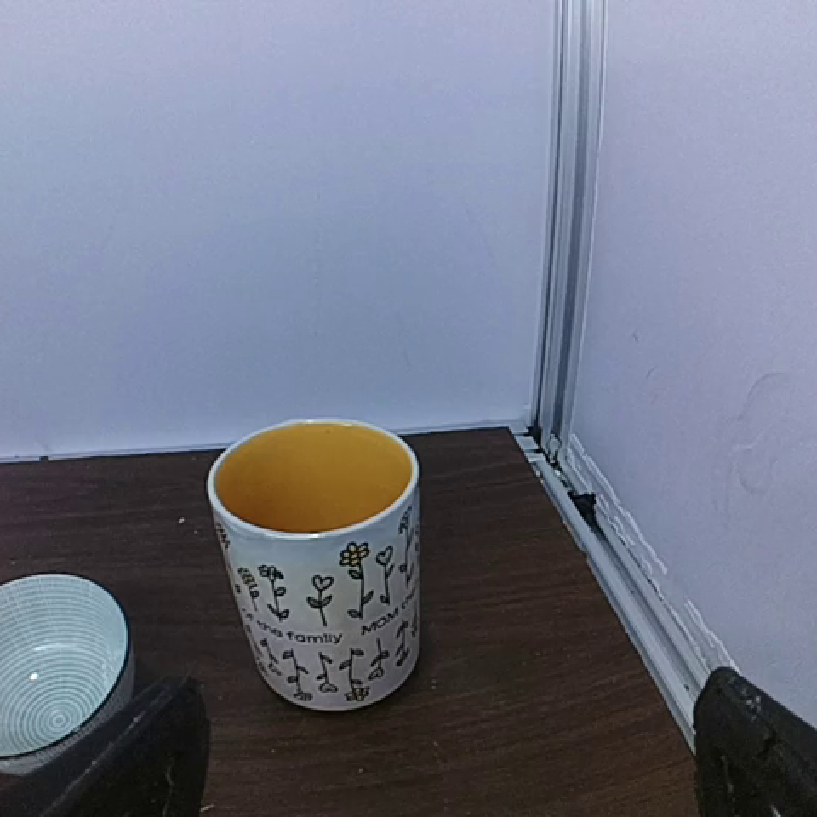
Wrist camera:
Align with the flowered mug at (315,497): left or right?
left
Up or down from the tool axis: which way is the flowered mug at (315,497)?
down
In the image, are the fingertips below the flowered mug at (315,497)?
yes
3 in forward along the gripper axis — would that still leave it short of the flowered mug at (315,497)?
yes
